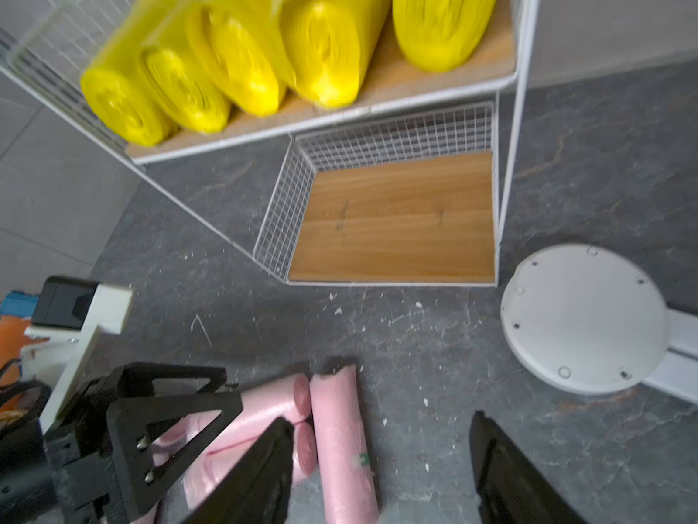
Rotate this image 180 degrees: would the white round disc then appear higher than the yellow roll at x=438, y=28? yes
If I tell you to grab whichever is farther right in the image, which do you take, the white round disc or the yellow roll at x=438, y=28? the white round disc
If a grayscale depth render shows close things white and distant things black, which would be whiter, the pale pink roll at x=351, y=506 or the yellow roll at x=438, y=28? the yellow roll
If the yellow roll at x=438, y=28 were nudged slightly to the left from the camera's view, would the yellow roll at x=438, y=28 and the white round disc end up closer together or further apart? further apart
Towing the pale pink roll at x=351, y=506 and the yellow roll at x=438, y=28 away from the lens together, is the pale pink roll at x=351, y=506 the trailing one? no
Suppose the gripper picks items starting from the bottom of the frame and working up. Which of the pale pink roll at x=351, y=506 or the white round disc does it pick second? the white round disc
